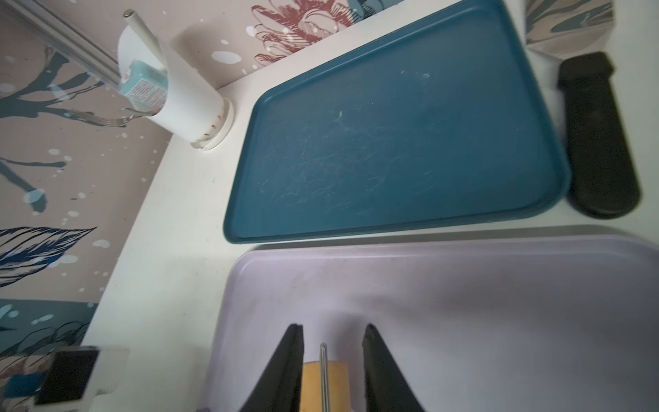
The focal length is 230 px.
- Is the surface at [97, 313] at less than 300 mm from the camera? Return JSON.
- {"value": false}
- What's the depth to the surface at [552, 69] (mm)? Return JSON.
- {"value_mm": 218}
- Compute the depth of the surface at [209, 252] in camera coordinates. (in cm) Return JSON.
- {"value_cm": 35.0}
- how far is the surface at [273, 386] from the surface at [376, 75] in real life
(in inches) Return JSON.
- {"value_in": 13.4}
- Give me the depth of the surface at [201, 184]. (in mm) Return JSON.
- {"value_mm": 435}
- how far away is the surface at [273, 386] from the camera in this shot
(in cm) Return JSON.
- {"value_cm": 6.1}
